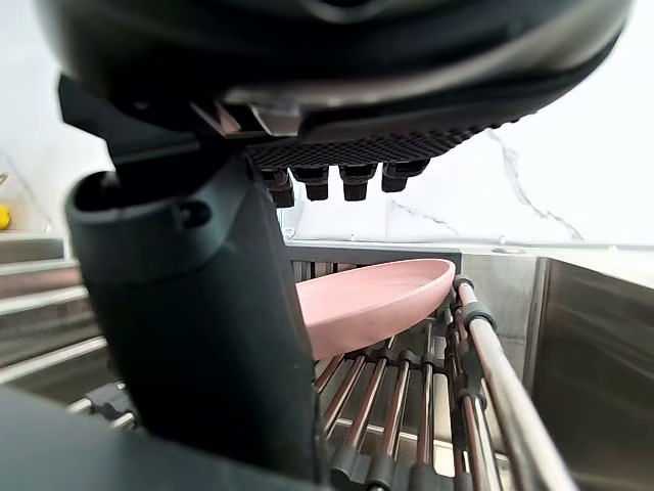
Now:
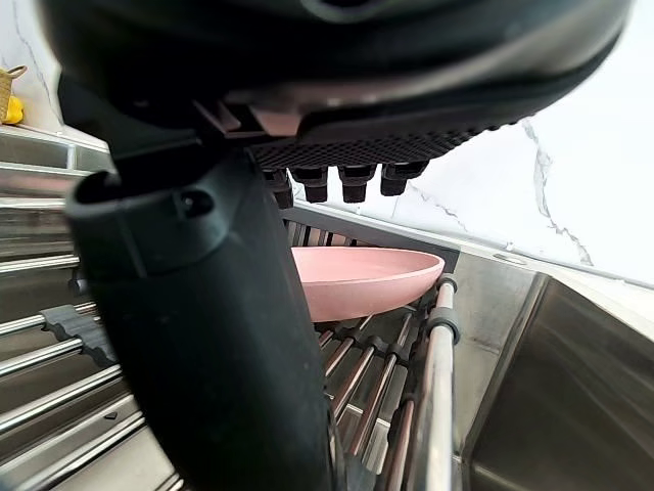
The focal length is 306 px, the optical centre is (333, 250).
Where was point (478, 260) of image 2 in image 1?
[480, 258]
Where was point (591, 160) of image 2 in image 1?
[553, 146]
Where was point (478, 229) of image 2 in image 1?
[470, 231]
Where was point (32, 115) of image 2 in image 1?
[18, 217]
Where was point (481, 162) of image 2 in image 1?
[456, 169]
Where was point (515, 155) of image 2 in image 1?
[485, 158]
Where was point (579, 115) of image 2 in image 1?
hidden
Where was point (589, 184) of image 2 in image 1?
[558, 168]
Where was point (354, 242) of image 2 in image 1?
[359, 266]
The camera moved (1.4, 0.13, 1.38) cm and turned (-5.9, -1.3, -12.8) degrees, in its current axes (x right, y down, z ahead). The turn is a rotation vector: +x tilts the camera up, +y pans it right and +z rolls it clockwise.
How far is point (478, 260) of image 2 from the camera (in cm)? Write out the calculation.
Match in image 1: (480, 258)
Lens distortion: small
Corrected for the turn = (480, 258) rotated by (5.9, 1.3, 12.8) degrees = (486, 260)
Disparity in x = 486 - 478 = 8 px, too small to triangulate
Depth ~ 27.7 cm
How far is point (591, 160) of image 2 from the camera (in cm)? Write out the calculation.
Match in image 1: (553, 146)
Lens distortion: small
Corrected for the turn = (553, 146) rotated by (5.9, 1.3, 12.8) degrees = (593, 163)
Disparity in y = 163 - 160 = 3 px, too small to triangulate
Depth ~ 37.1 cm
